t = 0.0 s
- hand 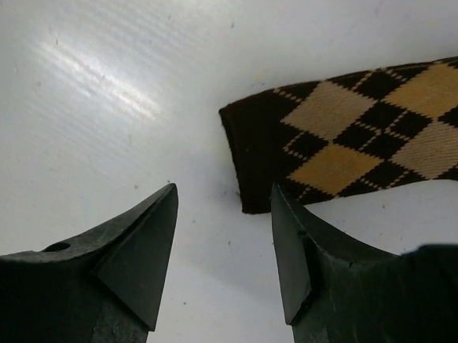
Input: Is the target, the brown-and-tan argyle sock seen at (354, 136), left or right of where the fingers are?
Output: right
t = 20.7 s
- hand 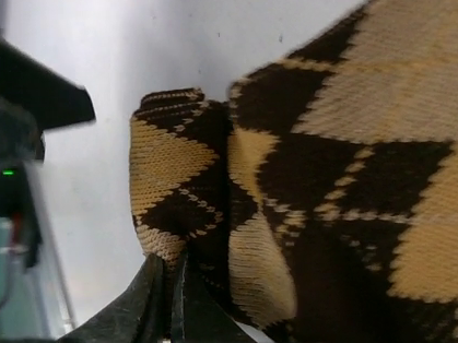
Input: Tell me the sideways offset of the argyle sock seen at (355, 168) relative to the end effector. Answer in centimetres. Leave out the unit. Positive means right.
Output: 4.2
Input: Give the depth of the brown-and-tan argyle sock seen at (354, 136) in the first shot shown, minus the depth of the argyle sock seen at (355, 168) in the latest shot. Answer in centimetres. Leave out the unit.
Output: 8.4
